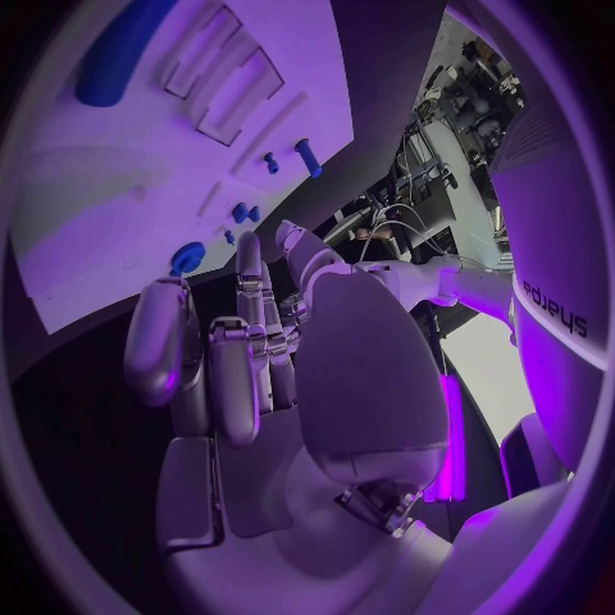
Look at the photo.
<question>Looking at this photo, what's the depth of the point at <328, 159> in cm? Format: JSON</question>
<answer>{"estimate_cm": 27.0}</answer>
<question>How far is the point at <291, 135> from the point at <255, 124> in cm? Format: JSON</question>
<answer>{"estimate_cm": 5.0}</answer>
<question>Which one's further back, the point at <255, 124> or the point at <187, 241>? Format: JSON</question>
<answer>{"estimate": "point at <187, 241>"}</answer>
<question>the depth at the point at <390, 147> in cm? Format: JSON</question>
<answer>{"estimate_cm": 34.8}</answer>
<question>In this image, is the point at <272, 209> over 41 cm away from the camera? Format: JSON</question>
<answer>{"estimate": false}</answer>
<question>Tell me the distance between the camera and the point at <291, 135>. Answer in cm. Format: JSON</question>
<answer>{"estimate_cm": 16.6}</answer>
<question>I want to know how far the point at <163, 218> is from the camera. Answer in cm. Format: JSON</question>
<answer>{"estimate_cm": 15.2}</answer>
